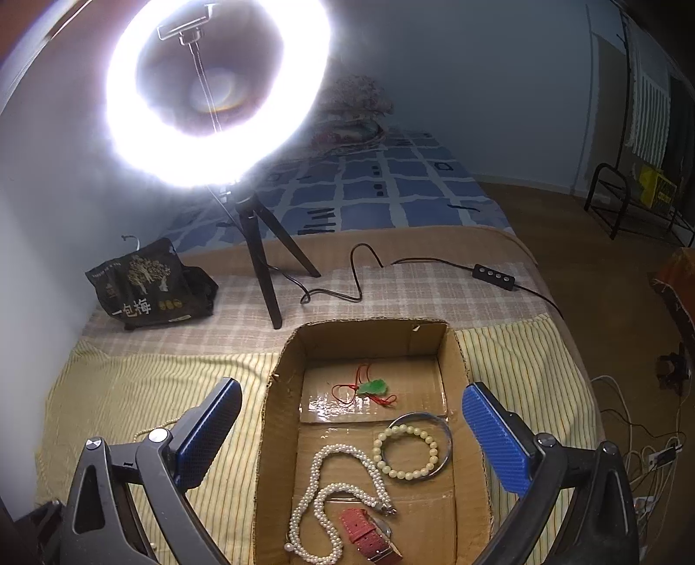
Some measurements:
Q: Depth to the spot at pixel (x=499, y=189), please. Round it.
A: 135 centimeters or so.
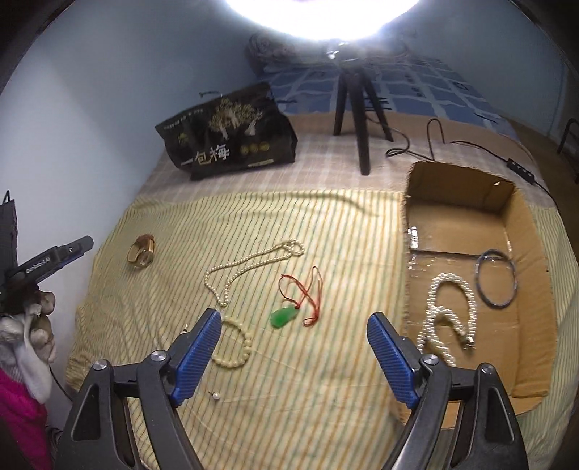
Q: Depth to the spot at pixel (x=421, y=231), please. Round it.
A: 23 centimeters or so.
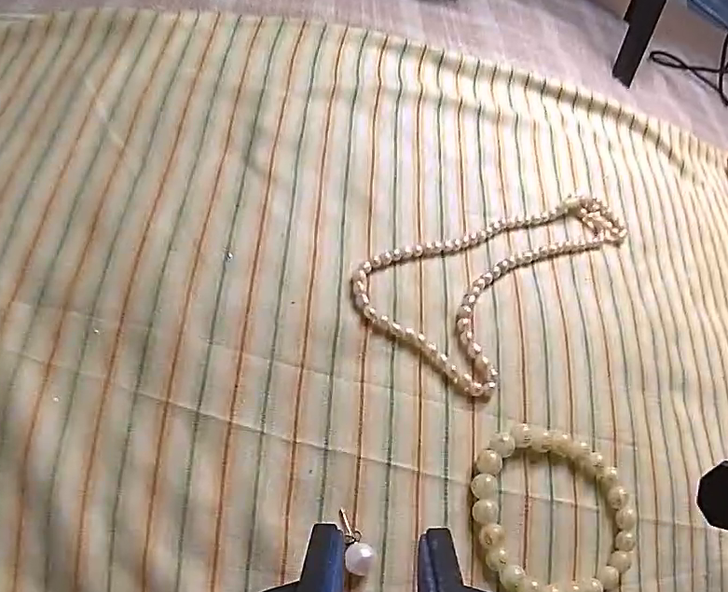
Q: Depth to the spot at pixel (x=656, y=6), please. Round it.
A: 31 centimeters or so.
